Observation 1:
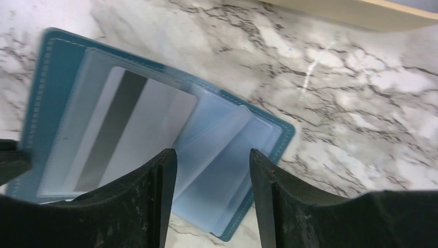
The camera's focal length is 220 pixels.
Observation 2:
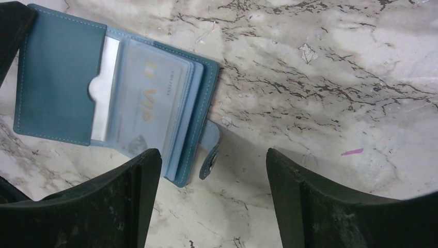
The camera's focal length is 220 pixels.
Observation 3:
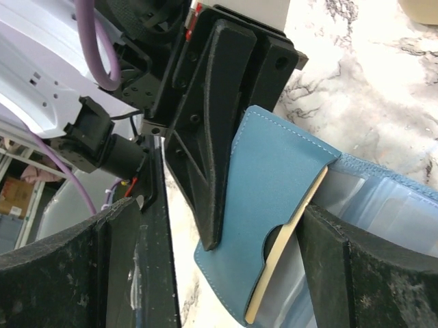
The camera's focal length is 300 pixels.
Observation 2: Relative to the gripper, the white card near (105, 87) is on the left.
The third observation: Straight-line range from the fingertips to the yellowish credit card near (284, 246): 4.0 cm.
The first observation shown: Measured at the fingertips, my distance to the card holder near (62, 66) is 9.4 cm.
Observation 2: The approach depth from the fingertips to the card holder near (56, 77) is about 6.2 cm.
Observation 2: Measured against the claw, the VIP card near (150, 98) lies left.
